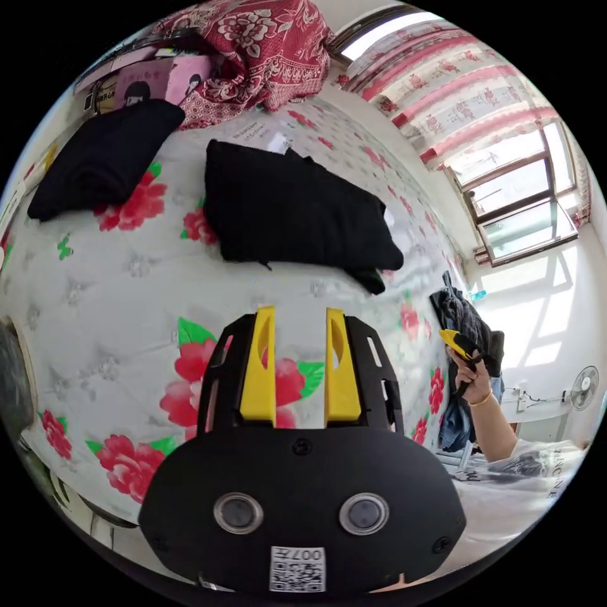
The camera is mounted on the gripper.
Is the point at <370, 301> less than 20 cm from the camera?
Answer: no
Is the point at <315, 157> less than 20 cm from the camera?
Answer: no
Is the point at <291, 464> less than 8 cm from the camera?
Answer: yes
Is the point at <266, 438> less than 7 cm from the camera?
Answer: yes
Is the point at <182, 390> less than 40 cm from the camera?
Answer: yes
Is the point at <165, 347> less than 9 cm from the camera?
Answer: no
